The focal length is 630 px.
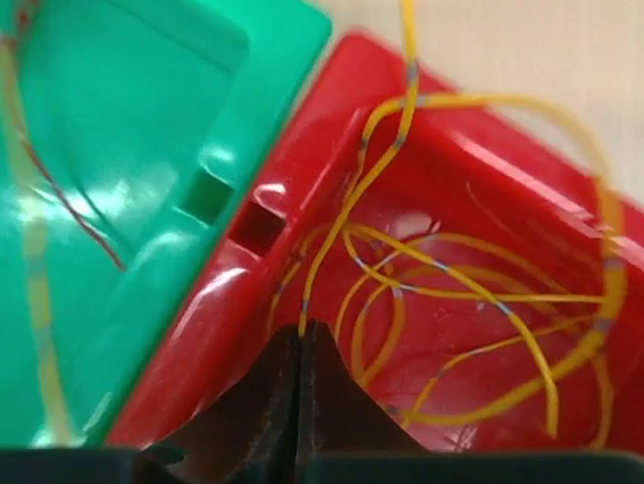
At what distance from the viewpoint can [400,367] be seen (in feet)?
0.570

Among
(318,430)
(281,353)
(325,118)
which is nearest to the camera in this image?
(318,430)

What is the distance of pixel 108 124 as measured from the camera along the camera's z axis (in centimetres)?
17.3

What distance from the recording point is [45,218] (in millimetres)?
176

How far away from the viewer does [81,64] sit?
172 millimetres

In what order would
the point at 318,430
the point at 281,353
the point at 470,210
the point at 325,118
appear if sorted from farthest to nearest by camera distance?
1. the point at 470,210
2. the point at 325,118
3. the point at 281,353
4. the point at 318,430

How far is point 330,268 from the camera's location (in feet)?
0.564

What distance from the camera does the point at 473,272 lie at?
0.556ft

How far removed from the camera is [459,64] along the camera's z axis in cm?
17.2

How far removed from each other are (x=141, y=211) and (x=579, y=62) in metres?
0.128

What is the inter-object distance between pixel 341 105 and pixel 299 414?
0.074m

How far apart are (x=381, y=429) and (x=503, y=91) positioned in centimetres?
11.9

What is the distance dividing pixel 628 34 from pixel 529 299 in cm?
7.8

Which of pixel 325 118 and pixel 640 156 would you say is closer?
pixel 325 118

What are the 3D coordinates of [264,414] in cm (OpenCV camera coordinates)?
(-0.8, 2.5, 8.9)

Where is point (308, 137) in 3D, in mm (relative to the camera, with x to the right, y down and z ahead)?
(-3, -23, 140)

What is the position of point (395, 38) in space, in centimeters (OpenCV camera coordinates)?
(2.0, -5.6, 17.2)

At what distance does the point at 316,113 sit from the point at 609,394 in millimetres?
113

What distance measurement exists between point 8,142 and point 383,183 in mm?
104

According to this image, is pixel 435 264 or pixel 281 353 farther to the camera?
pixel 435 264

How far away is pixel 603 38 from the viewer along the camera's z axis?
171 millimetres

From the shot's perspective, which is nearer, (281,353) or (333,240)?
(281,353)

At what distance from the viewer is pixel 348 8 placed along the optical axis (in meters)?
0.172
